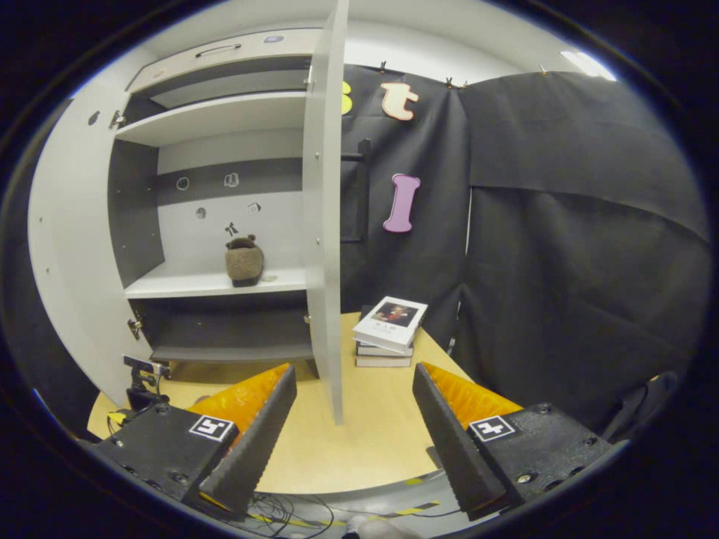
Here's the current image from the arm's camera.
Prompt: What's the camera's distance to pixel (474, 310)? Measure in centimeters. Leave out the unit.
Response: 117.4

Prompt: Would you say pixel (247, 414) is behind pixel (413, 452), depth-wise, from the camera's view? Yes or no?
Response: no

Prompt: Find the depth of pixel (296, 320). Measure in centimeters. Leave out the unit.
Response: 66.8

Prompt: What depth would a depth sensor at the camera report for pixel (486, 400)? Measure in centimeters. Leave out the unit.
Response: 8.4

Prompt: How far does pixel (272, 210) lie from the point of view of this shot? Measure in centimeters. Leave out the unit.
Response: 67.9

